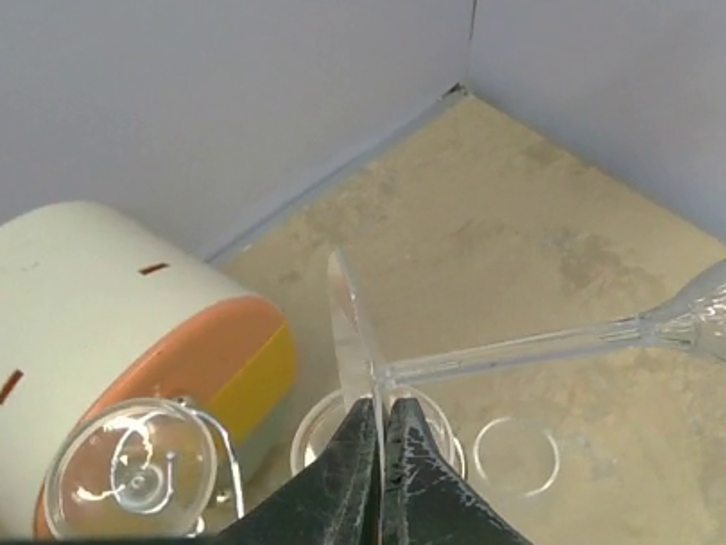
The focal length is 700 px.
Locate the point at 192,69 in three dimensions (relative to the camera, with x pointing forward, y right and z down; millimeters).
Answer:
(673, -158, -190)

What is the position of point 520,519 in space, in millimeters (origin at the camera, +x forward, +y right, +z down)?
(613, 143, 223)

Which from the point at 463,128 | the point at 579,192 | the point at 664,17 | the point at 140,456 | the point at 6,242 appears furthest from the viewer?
the point at 463,128

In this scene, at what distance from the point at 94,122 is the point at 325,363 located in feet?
1.014

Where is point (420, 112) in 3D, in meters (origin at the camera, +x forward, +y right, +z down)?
(0.979, 0.082, -0.224)

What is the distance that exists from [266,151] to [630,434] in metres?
0.496

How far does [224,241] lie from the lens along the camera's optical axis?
828mm

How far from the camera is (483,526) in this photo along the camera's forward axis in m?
0.080

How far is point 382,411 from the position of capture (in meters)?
0.134

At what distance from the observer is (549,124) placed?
3.176 ft

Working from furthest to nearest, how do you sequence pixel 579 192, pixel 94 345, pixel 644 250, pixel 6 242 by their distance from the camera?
pixel 579 192 > pixel 644 250 > pixel 6 242 > pixel 94 345

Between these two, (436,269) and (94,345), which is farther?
(436,269)

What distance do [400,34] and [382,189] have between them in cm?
19.1

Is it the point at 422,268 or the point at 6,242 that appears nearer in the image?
the point at 6,242

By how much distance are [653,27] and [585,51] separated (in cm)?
10.1

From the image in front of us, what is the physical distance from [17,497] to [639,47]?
764 mm

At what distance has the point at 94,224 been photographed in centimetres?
52.2

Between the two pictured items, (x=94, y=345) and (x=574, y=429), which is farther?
(x=574, y=429)

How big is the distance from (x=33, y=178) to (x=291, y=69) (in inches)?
11.37

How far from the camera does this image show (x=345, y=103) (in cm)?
86.3

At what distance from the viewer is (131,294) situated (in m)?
0.465

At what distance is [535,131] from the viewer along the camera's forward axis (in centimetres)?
98.9

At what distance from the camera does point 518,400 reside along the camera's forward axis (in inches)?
27.12
